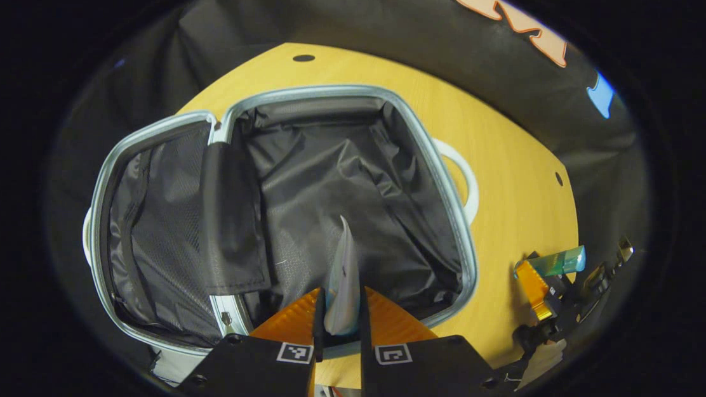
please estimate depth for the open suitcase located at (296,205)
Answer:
I'd estimate 21.6cm.
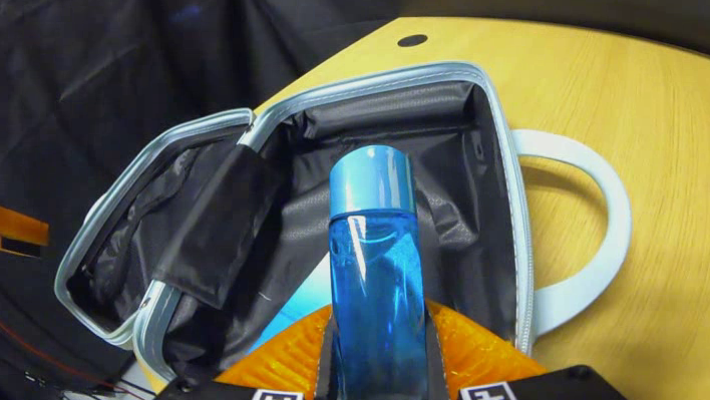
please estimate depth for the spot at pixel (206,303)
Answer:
I'd estimate 19.9cm.
